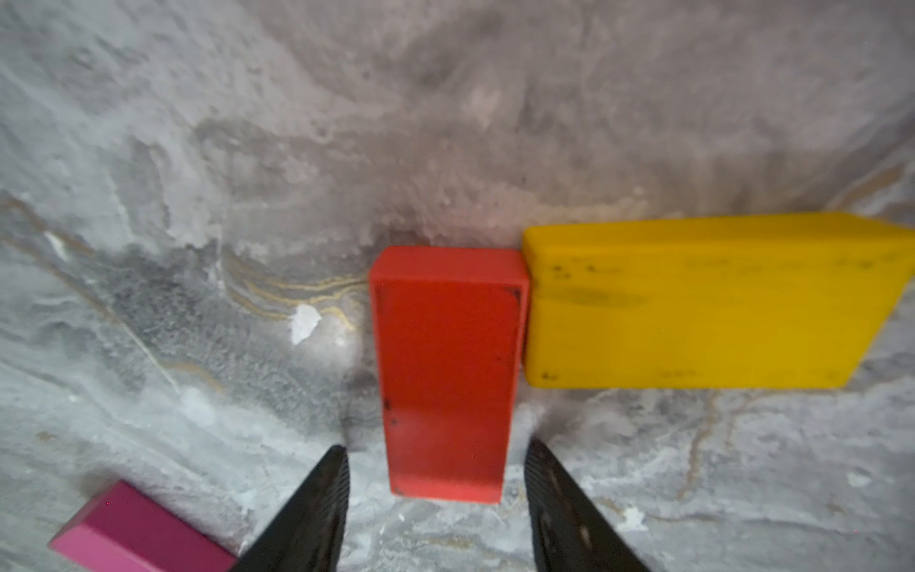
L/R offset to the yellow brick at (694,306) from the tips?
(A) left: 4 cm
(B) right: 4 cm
(B) right: 4 cm
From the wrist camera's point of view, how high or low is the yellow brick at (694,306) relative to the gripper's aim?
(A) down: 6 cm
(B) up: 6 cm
(B) up: 6 cm
